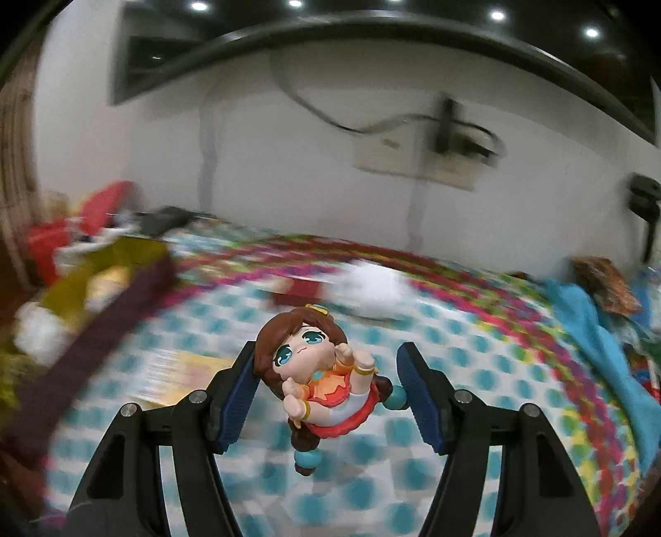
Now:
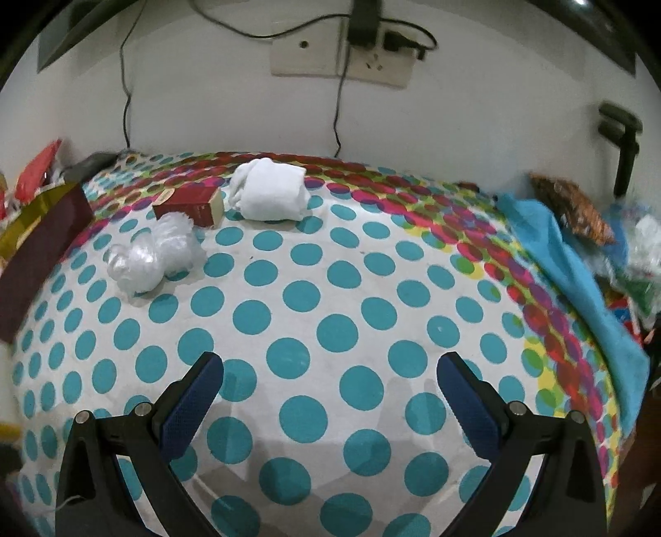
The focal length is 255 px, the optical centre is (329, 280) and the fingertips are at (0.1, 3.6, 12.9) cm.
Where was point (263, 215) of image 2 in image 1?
[369, 314]
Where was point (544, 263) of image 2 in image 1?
[580, 342]
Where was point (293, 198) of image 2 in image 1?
[395, 303]
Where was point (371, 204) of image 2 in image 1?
[448, 302]
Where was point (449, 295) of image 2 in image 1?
[508, 379]
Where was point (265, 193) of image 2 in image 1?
[372, 298]
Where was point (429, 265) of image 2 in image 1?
[494, 355]
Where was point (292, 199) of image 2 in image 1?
[394, 304]
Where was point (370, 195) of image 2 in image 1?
[447, 293]
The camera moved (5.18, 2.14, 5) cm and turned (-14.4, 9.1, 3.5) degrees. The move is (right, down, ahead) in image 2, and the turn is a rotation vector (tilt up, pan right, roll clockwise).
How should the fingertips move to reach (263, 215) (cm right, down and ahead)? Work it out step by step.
In image 1: (369, 314)
Lens distortion: small
With the camera's turn undone = (369, 314) rotated by (14.4, -9.1, -3.5) degrees = (328, 248)
Shift in x = 328 - 263 = 65 px
Pixels from centre = 328 - 329 = -1 px
Depth = (focal length * move right - pixels from centre * move ahead) / shift = (255 * 5.18 - (-1) * 5) / 65 = (1320.9 - (-5)) / 65 = 1325.9 / 65 = 20.4 cm
Right of the camera ~ -5.5 cm
Down from the camera ~ -5.4 cm
From the fingertips = (right, down, depth) - fingertips = (-5.5, -5.4, 20.4) - (0.1, 3.6, 12.9) = (-5.6, -9.0, 7.5) cm
If I closed now, would that point be between the fingertips? no
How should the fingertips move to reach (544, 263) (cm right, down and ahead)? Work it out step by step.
In image 1: (580, 342)
Lens distortion: too large to triangulate
Depth ~ 20.3 cm
Right of the camera ~ 23.3 cm
Down from the camera ~ -1.8 cm
From the fingertips = (right, down, depth) - fingertips = (23.3, -1.8, 20.3) - (0.1, 3.6, 12.9) = (23.2, -5.4, 7.4) cm
If I closed now, would that point be between the fingertips? no
